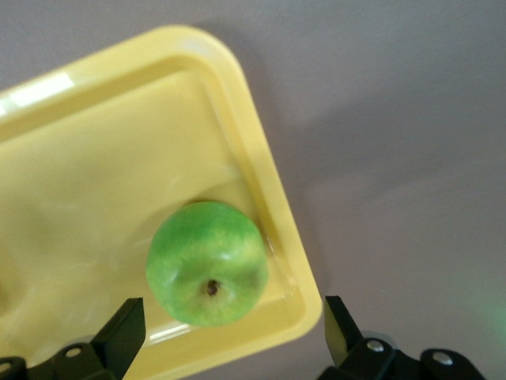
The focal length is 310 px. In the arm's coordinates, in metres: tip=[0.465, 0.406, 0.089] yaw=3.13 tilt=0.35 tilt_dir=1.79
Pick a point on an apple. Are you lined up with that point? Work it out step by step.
Apple: pixel (208, 262)
Where the gripper would land: (233, 274)
Error right in the image ≈ -0.014 m
Error up in the image ≈ 0.010 m
Image right, in the arm's axes = (cos(yaw), sin(yaw)) = (cos(3.13), sin(3.13)) = (-1.000, 0.012)
Image up, in the arm's axes = (-sin(yaw), cos(yaw)) = (-0.012, -1.000)
Move = error right × image right + error up × image up = -0.014 × (-1.000, 0.012) + 0.010 × (-0.012, -1.000) = (0.014, -0.010) m
Target = tip + move = (0.465, 0.406) + (0.014, -0.010) = (0.479, 0.396) m
Length of the move = √(0.014² + (-0.010)²) = 0.017 m
Lined up (within 0.02 m)? 0.017 < 0.02, so yes
